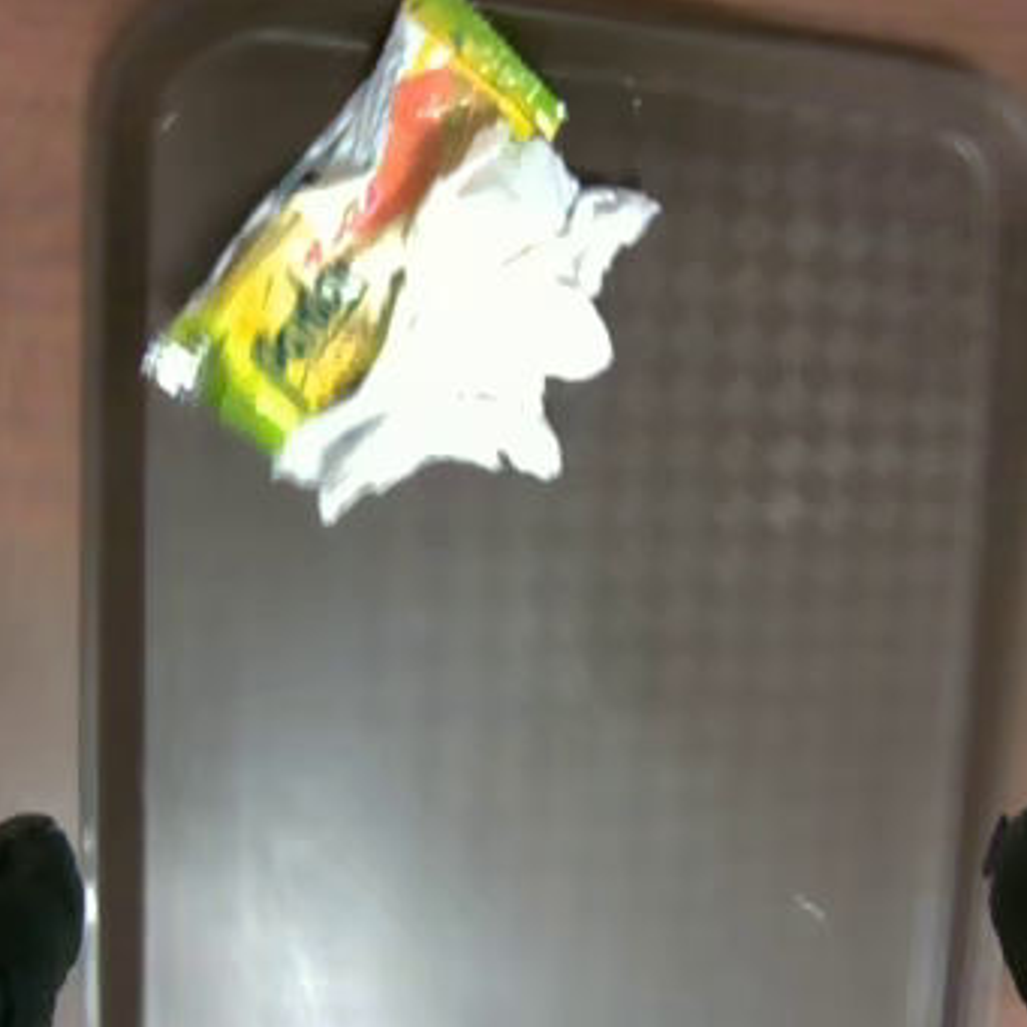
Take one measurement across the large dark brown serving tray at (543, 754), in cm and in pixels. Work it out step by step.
Actual size ≈ 29.8 cm
Edges: (88, 518), (1025, 518)
Size in the image = 1025 − 88 = 937 px
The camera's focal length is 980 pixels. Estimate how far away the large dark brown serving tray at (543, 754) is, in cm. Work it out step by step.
Depth = focal length × actual size / size in the image = 980 × 29.8 / 937 = 31.2 cm
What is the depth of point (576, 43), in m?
0.284
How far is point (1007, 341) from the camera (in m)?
0.328
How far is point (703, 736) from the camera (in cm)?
31.5
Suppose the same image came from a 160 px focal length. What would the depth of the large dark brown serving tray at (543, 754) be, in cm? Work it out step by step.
Depth = focal length × actual size / size in the image = 160 × 29.8 / 937 = 5.1 cm
